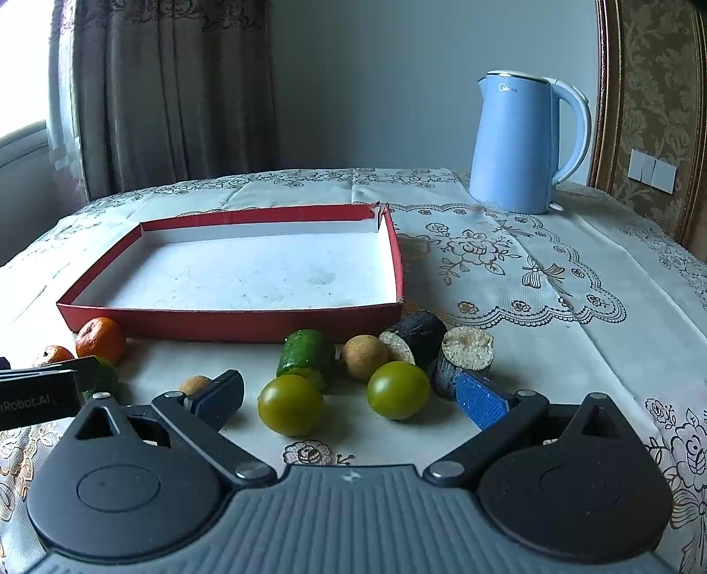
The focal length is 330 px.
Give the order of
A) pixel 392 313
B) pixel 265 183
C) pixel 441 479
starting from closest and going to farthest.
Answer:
pixel 441 479, pixel 392 313, pixel 265 183

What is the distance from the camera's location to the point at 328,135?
1.204 m

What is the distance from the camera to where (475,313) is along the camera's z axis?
26.3 centimetres

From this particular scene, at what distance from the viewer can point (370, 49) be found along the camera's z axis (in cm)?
96.5

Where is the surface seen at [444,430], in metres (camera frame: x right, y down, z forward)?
(0.053, 0.077, 0.170)

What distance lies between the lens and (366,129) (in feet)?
3.740

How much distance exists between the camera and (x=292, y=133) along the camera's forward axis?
1252 mm

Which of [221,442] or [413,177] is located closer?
[221,442]

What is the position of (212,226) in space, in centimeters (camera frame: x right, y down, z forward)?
(-16.8, -8.2, 37.2)

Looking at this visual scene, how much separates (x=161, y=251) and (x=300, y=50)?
3.760 feet

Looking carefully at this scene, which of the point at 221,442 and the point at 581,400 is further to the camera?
the point at 581,400

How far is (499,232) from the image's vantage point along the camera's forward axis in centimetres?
39.6

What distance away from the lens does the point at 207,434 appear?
0.069 meters

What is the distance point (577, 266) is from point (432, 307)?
21.3cm

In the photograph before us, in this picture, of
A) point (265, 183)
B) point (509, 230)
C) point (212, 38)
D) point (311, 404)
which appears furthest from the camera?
point (212, 38)

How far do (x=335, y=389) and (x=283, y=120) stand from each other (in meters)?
1.328

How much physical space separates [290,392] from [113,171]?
0.924 meters

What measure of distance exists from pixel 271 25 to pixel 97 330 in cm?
141.6

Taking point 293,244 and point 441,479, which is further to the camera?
point 293,244

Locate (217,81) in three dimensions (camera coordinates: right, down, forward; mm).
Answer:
(-501, -799, 983)

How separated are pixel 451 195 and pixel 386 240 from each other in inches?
10.20

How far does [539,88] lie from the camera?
0.367 meters

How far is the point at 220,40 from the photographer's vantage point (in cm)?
89.9
